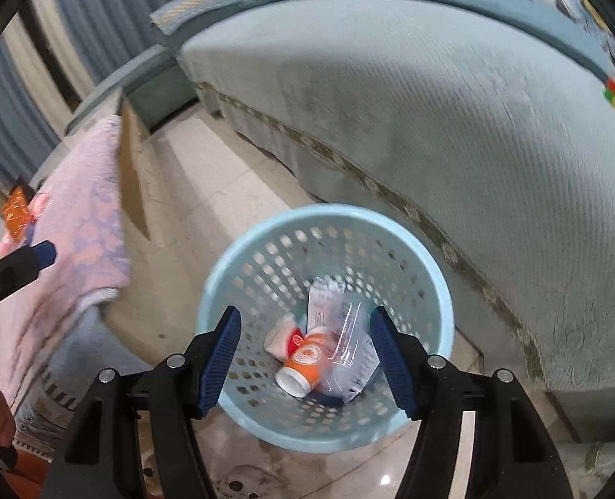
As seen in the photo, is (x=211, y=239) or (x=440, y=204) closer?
(x=440, y=204)

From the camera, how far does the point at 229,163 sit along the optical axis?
2.657 feet

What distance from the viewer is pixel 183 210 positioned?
29.44 inches

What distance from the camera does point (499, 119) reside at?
0.476 ft

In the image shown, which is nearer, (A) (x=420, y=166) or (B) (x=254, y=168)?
(A) (x=420, y=166)

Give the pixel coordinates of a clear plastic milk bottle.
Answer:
[349, 353]

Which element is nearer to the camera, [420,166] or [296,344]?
[420,166]

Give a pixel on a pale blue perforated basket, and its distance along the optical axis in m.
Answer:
(226, 271), 0.295 m

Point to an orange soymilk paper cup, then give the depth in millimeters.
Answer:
(306, 359), 336 millimeters

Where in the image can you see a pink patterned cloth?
(75, 214)

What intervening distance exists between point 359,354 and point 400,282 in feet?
0.397

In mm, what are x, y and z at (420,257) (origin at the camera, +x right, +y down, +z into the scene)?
(125, 8, 260)

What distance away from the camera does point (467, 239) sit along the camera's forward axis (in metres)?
0.273

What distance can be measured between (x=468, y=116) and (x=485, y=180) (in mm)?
66

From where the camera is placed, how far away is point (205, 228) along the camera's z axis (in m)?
0.686

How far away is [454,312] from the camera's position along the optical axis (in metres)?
0.390

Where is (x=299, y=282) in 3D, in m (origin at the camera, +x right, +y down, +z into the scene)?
(-0.013, 0.054, 0.410)

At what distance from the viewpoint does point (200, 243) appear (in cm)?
66.2

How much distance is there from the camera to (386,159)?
12.48 inches

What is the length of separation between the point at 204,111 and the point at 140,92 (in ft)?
1.315

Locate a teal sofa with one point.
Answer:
(472, 128)

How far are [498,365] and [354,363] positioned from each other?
0.285 metres
